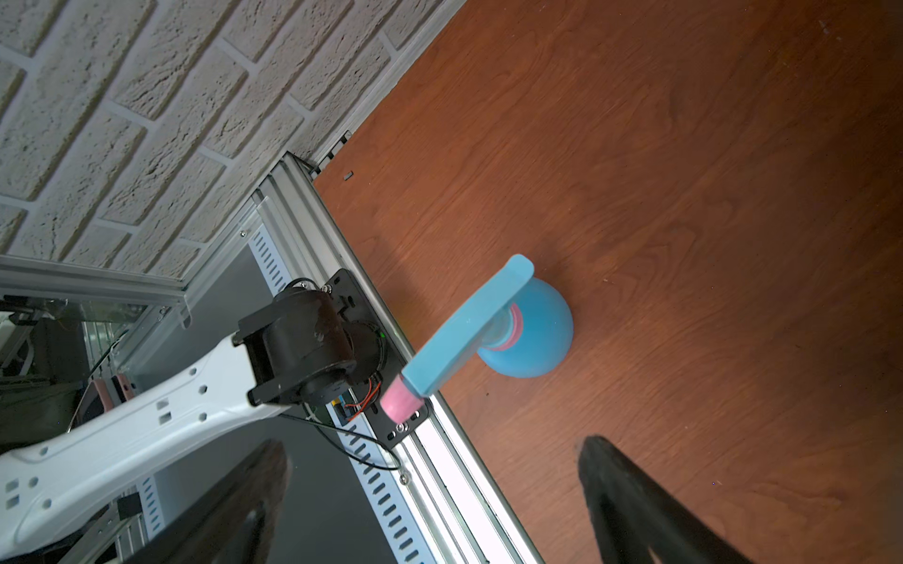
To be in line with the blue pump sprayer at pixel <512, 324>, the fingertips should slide 0.040 m right.
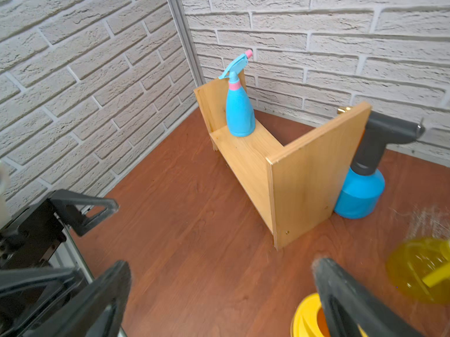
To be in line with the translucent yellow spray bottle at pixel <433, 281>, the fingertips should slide 0.276 m right.
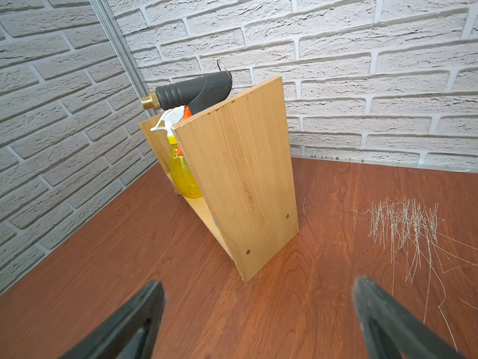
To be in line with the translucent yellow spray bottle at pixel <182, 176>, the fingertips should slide 0.174 m left.
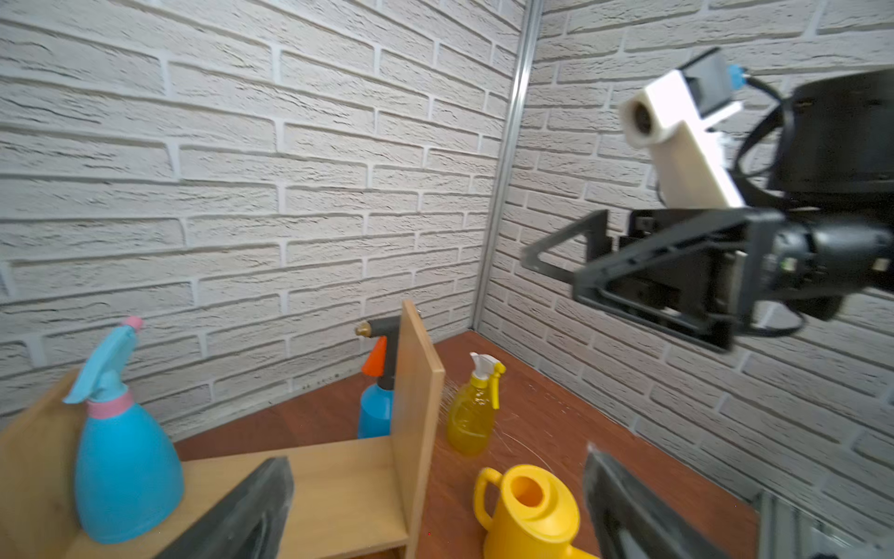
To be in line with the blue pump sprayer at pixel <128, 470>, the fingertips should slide 0.309 m left.
